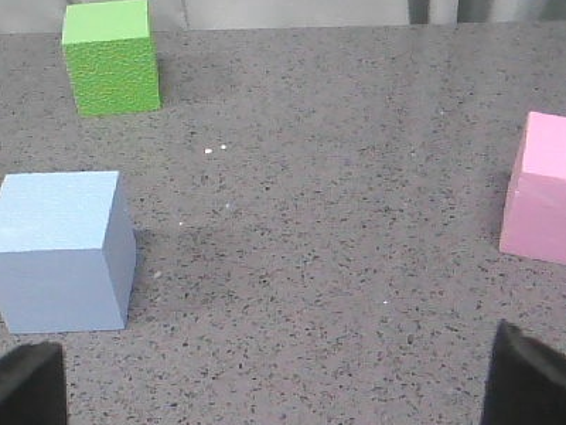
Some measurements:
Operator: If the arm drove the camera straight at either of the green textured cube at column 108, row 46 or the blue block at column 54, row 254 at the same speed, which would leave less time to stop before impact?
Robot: The blue block
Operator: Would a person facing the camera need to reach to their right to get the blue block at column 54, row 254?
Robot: Yes
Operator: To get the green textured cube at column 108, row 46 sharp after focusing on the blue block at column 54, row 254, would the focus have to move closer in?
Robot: No
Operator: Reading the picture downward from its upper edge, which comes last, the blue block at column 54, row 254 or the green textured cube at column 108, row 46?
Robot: The blue block
